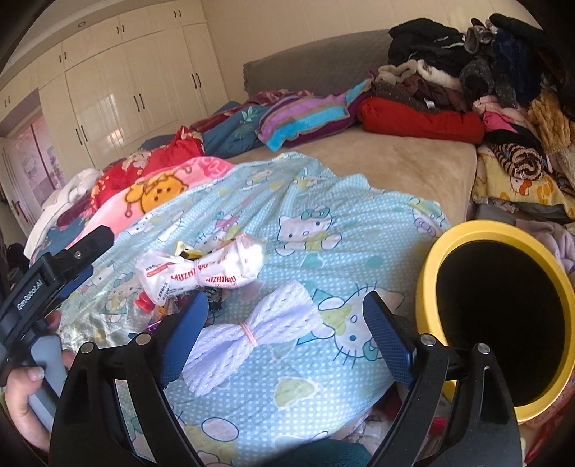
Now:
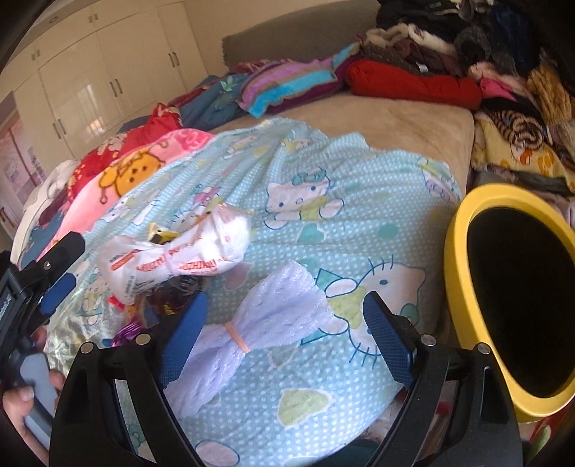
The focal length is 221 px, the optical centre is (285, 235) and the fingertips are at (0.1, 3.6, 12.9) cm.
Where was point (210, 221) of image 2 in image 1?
[234, 246]
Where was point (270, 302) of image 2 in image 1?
[276, 309]
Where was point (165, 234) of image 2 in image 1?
[192, 252]
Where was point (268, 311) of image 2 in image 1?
[274, 316]
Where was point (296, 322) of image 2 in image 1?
[293, 324]
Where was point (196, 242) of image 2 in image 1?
[221, 261]
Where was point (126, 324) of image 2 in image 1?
[155, 321]
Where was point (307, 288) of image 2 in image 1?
[304, 301]
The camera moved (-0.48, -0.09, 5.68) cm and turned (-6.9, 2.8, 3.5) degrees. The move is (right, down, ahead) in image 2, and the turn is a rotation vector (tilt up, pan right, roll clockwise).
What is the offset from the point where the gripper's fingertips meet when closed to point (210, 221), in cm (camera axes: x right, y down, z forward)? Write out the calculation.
Match in image 1: (234, 246)
Lens distortion: too large to triangulate
Depth ≈ 17.6 cm
Right of the camera ≈ -6.2 cm
Down from the camera ≈ -1.2 cm
From the fingertips = (right, down, depth) - fingertips = (-6.2, -1.2, 17.6) - (0.1, 3.6, 12.9) = (-6.3, -4.8, 4.7) cm
Between the fingers? no
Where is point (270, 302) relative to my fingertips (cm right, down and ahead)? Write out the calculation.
Match in image 1: (276, 309)
Lens distortion: too large to triangulate
Depth ≈ 14.7 cm
Right of the camera ≈ -1.1 cm
Down from the camera ≈ 4.6 cm
From the fingertips = (right, down, depth) - fingertips = (-1.1, 4.6, 14.7) - (0.1, 3.6, 12.9) = (-1.2, 1.0, 1.8) cm
Between the fingers? maybe
